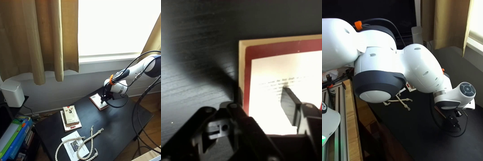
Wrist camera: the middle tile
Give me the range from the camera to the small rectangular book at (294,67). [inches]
6.2 inches

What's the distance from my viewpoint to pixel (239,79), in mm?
164 millimeters

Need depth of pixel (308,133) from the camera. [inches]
3.7 inches

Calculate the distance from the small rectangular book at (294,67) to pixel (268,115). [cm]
5.9 centimeters

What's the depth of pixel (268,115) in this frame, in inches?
7.1 inches

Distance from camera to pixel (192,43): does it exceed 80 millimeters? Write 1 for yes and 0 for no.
1

